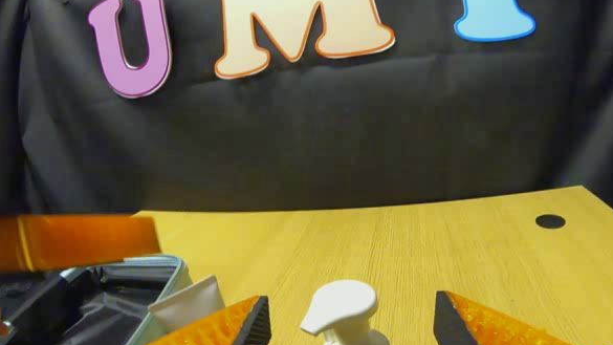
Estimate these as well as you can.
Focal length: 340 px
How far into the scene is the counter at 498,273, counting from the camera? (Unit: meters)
0.384 meters.

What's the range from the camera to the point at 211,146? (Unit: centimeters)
73.3 centimeters.

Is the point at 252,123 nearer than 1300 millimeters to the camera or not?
Yes.

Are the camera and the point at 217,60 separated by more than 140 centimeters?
No.

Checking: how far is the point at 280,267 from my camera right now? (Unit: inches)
20.7 inches.

